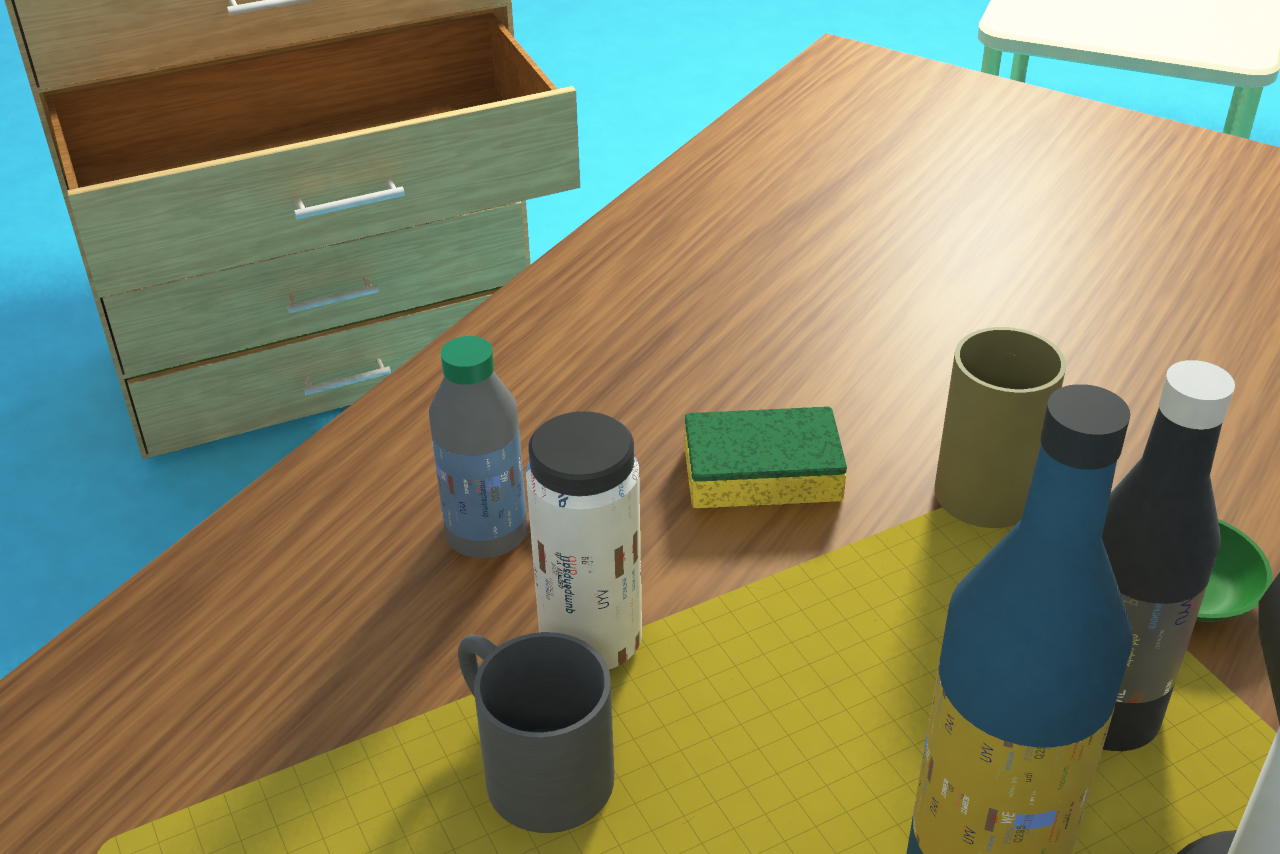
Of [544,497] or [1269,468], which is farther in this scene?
[1269,468]

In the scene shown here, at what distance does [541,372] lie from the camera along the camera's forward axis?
1.069 metres

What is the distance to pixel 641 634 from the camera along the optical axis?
2.813 feet

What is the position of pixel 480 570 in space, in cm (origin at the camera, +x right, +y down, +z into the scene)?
(-9.9, 8.9, 91.4)

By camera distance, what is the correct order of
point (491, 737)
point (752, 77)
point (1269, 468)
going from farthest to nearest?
point (752, 77)
point (1269, 468)
point (491, 737)

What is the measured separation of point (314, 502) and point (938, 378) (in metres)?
0.445

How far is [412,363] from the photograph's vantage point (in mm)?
1080

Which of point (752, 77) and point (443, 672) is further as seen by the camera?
point (752, 77)

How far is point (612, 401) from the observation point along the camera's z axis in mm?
1042

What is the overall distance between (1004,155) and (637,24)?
218.6 cm

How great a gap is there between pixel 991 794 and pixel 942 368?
1.557 feet

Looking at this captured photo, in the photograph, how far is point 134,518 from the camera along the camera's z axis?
6.891 ft

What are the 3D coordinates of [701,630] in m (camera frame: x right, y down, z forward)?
(0.036, 0.120, 0.871)

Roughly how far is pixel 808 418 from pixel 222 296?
131.9 cm

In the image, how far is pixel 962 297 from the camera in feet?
3.725

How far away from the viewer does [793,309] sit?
112.6 cm

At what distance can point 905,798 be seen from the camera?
777 millimetres
